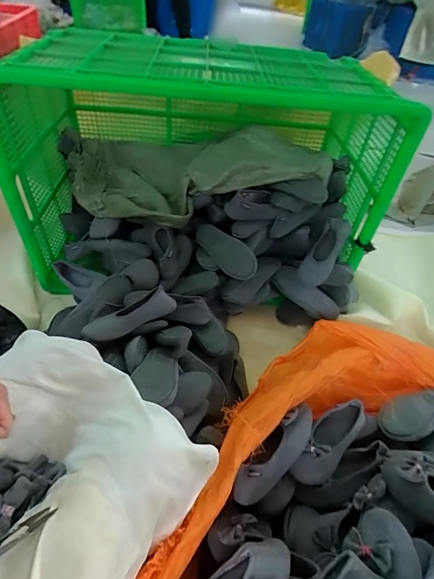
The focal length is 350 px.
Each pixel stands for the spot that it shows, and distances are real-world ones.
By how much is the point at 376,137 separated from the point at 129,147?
897mm

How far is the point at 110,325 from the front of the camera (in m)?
0.836

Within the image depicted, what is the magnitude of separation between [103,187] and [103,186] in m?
0.011

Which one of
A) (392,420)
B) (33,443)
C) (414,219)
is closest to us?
(33,443)

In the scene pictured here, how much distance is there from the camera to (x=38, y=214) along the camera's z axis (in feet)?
3.552

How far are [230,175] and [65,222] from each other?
64.3 cm

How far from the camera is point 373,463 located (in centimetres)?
71.4

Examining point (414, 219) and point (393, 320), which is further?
point (414, 219)

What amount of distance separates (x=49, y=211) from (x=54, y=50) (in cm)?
47.3

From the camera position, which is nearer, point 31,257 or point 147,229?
point 31,257

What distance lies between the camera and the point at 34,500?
0.441 metres

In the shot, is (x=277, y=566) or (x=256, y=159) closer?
(x=277, y=566)

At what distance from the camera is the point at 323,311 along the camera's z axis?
3.541 ft

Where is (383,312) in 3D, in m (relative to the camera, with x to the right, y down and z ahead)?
(0.564, 0.078, 1.167)

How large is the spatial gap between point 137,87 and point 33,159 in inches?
25.46

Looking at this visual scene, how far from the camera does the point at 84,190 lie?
115.6cm

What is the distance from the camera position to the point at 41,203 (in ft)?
3.947

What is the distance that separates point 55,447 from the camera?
49.4 centimetres

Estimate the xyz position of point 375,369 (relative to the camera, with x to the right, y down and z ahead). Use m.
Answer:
(0.410, 0.206, 0.892)

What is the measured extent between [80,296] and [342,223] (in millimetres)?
817

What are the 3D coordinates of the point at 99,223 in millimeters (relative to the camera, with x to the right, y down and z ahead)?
(-401, -226, 1183)

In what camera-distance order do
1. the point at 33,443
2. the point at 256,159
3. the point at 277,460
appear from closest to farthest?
the point at 33,443 → the point at 277,460 → the point at 256,159

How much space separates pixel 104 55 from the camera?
3.352 feet
